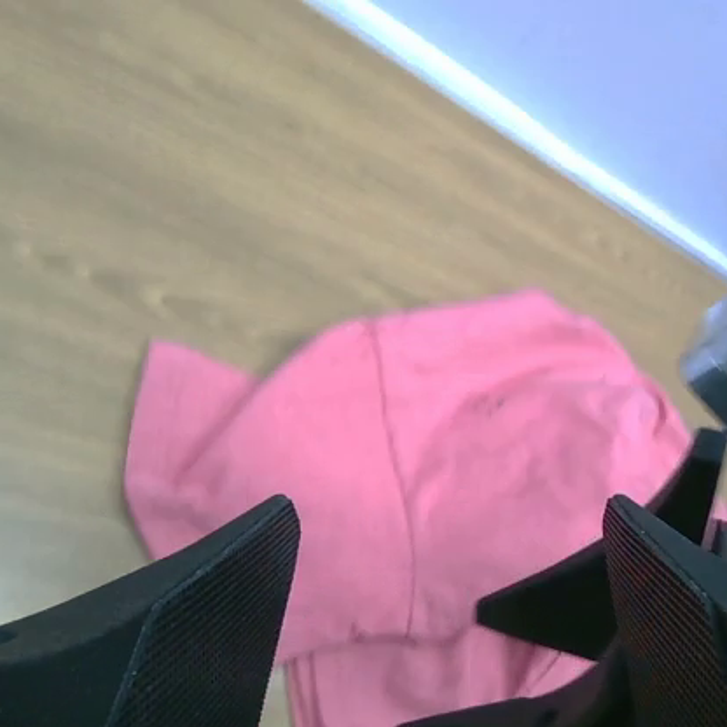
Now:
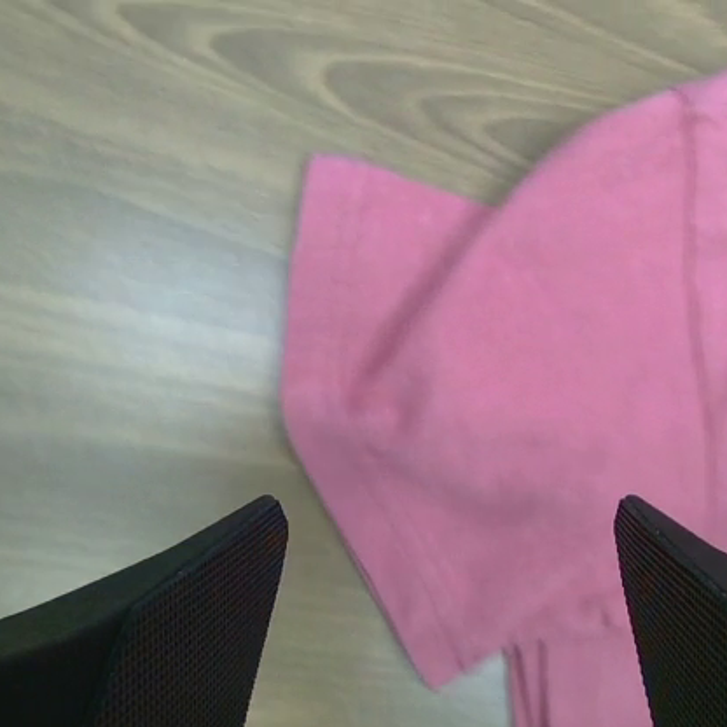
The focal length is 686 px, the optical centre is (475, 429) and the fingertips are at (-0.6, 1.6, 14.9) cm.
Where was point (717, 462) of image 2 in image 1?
[415, 524]
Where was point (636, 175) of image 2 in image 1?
[349, 361]
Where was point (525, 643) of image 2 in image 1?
[299, 656]
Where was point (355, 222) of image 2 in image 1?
[179, 379]
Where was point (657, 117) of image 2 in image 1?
[357, 332]
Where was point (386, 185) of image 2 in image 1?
[199, 360]
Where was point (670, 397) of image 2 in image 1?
[381, 484]
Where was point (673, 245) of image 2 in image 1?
[375, 400]
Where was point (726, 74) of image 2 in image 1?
[392, 314]
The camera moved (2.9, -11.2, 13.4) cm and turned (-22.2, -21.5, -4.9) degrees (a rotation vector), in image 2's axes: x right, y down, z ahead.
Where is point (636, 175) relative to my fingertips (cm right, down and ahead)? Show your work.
Same point in image 1: (349, 361)
Lens distortion: small
Corrected for the turn = (349, 361) rotated by (22.2, 21.5, 4.9) degrees = (633, 62)
Parallax in y = 62 - 175 = -113 px
Pixels from centre = 62 - 429 = -367 px
Depth = (focal length · move down - pixels from centre · move ahead) / parallax = (686 · (-11.2) - (-367) · 13.4) / (-113) = (-7683.2 - (-4917.8)) / (-113) = -2765.4 / (-113) = 24.5 cm
Right of the camera = (x - centre x) · depth / focal length = (636 - 475) · 24.5 / 686 = 5.8 cm
Down from the camera = (y - centre y) · depth / focal length = (175 - 429) · 24.5 / 686 = -9.1 cm
Offset = (right, down, depth) - fingertips = (5.8, -9.1, 24.5) - (-0.6, 1.6, 14.9) = (6.4, -10.7, 9.6) cm
Between the fingers? no
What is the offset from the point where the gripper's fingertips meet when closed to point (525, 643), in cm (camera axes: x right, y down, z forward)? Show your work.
Same point in image 1: (299, 656)
Lens distortion: small
Corrected for the turn = (299, 656) rotated by (22.2, 21.5, 4.9) degrees = (559, 374)
Parallax in y = 374 - 643 = -269 px
Pixels from centre = 374 - 429 = -55 px
Depth = (focal length · move down - pixels from centre · move ahead) / parallax = (686 · (-11.2) - (-55) · 13.4) / (-269) = (-7683.2 - (-737)) / (-269) = -6946.2 / (-269) = 25.8 cm
Right of the camera = (x - centre x) · depth / focal length = (525 - 475) · 25.8 / 686 = 1.9 cm
Down from the camera = (y - centre y) · depth / focal length = (643 - 429) · 25.8 / 686 = 8.0 cm
Offset = (right, down, depth) - fingertips = (1.9, 8.0, 25.8) - (-0.6, 1.6, 14.9) = (2.5, 6.4, 10.9) cm
Between the fingers? no
